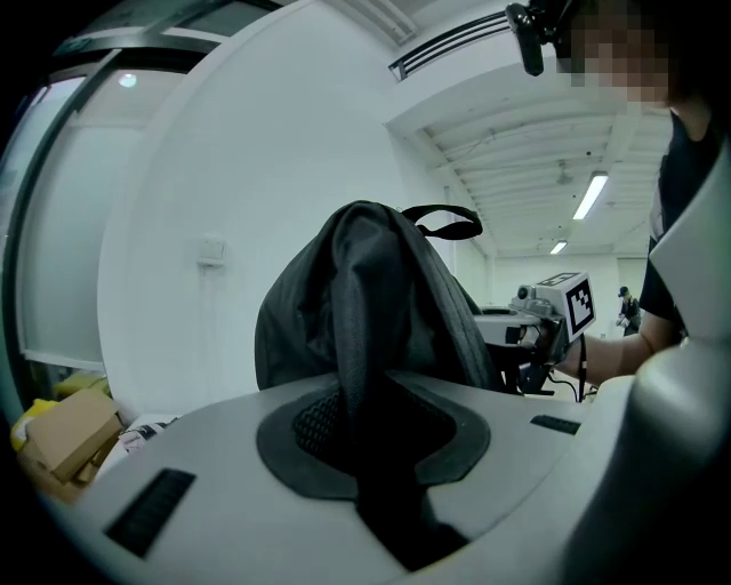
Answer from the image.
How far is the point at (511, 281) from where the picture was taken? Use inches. 162.3 inches
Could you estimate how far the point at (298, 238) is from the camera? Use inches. 25.6 inches
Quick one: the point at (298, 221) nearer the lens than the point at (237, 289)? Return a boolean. False
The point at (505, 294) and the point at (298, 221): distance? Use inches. 217.7 inches
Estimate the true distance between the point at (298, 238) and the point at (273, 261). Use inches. 5.5 inches
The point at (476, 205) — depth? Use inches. 98.8 inches
